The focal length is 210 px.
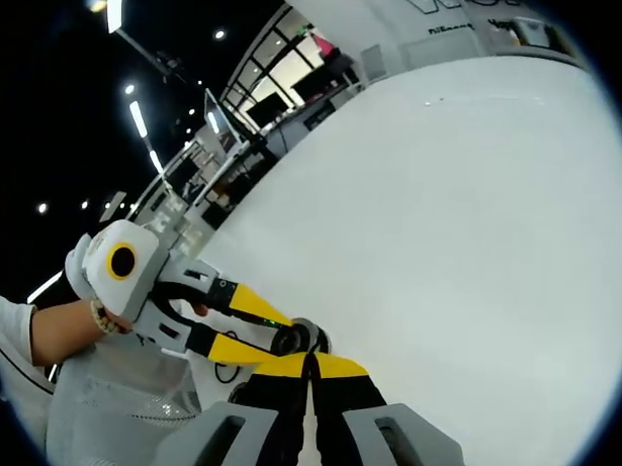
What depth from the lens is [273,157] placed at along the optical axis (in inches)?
30.58

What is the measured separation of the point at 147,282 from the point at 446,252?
22.7 centimetres

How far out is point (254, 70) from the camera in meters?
2.646

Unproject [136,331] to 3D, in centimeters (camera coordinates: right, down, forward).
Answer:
(-14.3, 7.7, 11.6)

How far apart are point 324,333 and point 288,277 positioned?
0.090m

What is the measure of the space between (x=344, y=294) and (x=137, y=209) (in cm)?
460.7

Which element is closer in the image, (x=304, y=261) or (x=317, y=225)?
(x=304, y=261)

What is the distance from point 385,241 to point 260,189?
1.427 feet

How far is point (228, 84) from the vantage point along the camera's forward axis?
2.844m

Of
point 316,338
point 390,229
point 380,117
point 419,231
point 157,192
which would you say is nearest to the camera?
point 316,338

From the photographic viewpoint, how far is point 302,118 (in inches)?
68.74

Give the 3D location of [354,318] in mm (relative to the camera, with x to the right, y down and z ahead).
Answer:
(31, 60, 140)

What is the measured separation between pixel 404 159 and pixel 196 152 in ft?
13.958

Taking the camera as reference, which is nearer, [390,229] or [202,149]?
[390,229]

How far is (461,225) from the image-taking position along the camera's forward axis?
132 millimetres

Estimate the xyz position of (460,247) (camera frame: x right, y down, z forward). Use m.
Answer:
(0.104, 0.008, 0.123)

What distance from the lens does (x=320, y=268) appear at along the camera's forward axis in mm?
198

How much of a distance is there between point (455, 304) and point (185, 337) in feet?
0.609

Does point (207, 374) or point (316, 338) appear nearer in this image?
point (316, 338)

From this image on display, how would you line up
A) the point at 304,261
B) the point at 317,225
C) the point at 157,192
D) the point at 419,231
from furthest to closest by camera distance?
the point at 157,192 → the point at 317,225 → the point at 304,261 → the point at 419,231

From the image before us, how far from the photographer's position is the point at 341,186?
282 mm

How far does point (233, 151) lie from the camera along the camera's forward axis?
706mm

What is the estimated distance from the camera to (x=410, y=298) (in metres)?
0.124
